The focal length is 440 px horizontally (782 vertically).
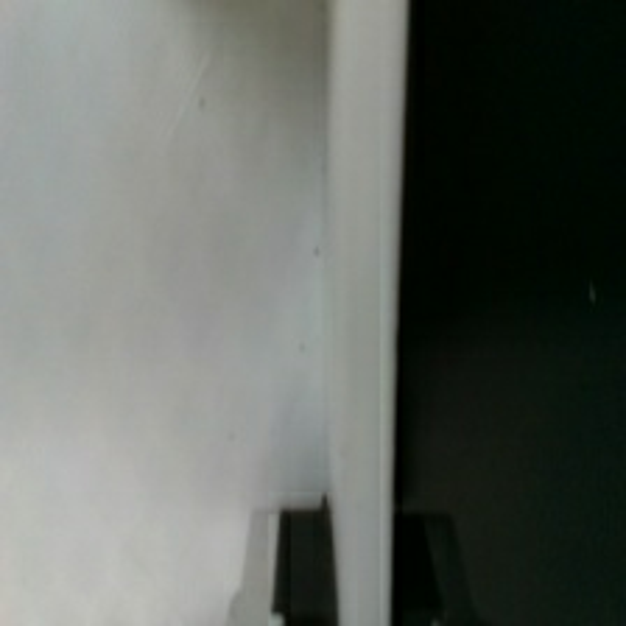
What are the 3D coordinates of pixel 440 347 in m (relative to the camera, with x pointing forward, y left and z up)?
(0.089, -0.025, -0.005)

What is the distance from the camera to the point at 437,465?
0.308ft

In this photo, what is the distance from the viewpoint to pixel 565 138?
8.2 cm

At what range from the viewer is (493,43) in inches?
3.12

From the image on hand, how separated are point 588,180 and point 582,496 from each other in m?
0.04

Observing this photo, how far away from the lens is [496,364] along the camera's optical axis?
89 mm

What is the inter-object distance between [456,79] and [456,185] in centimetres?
1.1

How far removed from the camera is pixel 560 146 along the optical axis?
8.3cm

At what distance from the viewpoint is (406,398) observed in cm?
9.3

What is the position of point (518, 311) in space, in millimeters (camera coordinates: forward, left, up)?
(88, -40, 0)

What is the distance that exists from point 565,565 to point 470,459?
27 mm

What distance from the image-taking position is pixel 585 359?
0.295 ft

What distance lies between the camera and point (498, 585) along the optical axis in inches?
3.86

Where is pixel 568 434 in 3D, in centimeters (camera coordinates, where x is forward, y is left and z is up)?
(9.2, -5.2, -1.5)

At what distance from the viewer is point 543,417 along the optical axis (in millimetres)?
92
